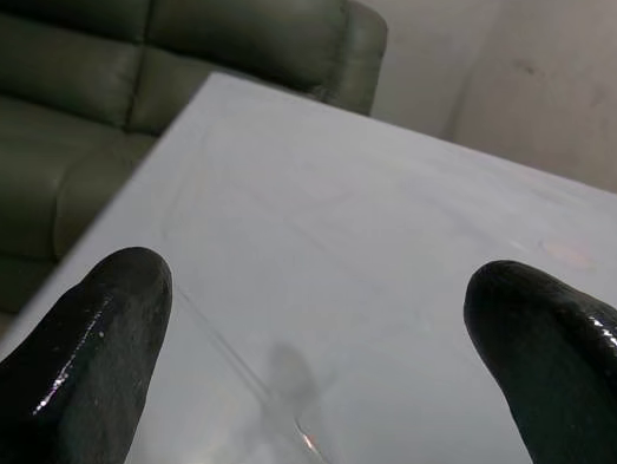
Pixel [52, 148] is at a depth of 95.1 centimetres.
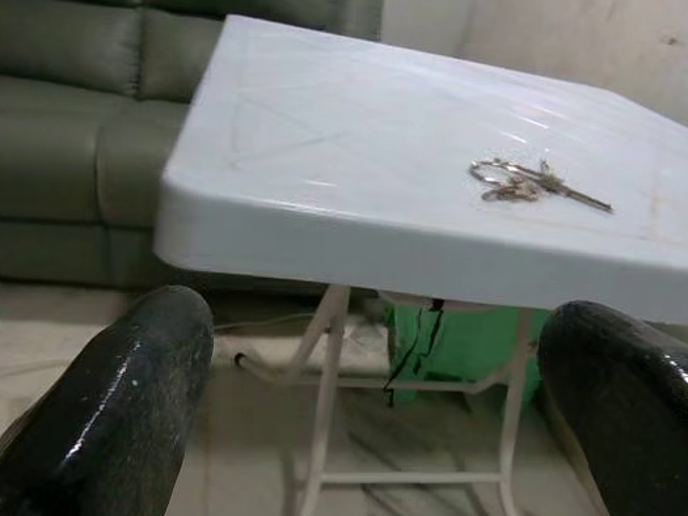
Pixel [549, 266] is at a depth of 29.6 centimetres.
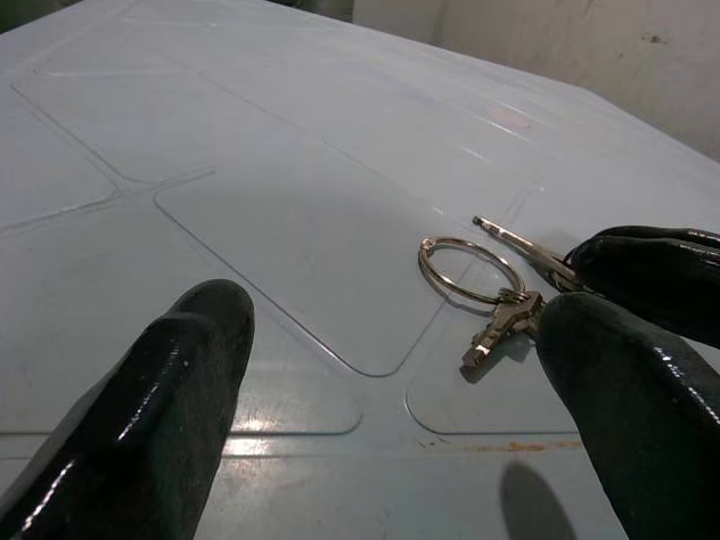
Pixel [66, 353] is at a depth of 9.7 centimetres.
